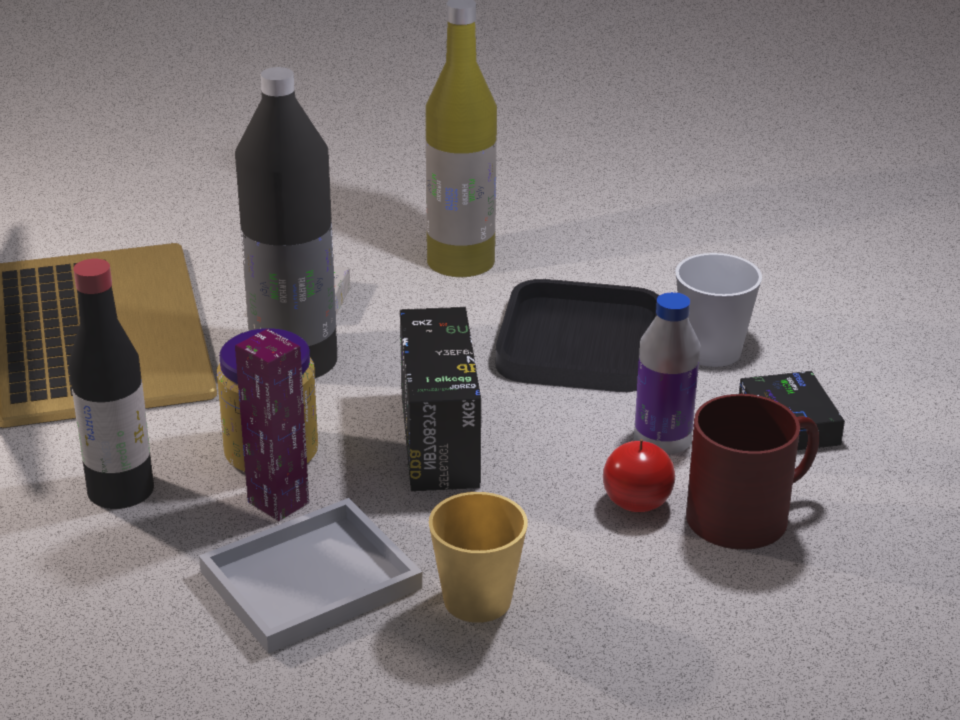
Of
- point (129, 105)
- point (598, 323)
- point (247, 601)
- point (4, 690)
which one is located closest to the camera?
point (4, 690)

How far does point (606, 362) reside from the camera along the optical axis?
5.749 feet

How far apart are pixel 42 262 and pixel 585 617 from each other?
31.56 inches

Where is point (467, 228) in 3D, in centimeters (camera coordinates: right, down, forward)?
(-1.3, -14.2, 186.9)

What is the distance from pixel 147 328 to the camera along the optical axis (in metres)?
1.784

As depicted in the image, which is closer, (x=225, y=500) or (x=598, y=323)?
(x=225, y=500)

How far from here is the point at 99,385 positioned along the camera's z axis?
1477 mm

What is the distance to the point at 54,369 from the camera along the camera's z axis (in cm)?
171.6

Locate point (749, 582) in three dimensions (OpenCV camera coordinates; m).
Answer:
(0.228, 0.189, 1.469)

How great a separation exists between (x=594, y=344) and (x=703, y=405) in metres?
0.287

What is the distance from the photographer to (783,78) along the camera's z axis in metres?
2.366

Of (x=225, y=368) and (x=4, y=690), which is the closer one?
(x=4, y=690)

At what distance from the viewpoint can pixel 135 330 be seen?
5.842 feet

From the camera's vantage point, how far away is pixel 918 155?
2167 millimetres

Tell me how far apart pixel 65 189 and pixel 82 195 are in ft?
0.091

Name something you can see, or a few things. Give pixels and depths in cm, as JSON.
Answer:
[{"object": "cup", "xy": [477, 573], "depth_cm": 138.4}]

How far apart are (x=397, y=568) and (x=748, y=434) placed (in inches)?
13.24

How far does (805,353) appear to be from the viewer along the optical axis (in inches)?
69.88
